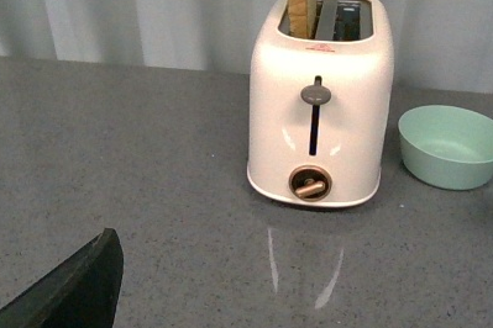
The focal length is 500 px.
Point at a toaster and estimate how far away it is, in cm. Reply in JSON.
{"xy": [321, 89], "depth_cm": 38.9}
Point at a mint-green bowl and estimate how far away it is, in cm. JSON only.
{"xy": [456, 146], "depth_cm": 57.9}
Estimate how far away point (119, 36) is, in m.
0.78
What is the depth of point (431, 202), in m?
0.50
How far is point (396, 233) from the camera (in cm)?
45.6
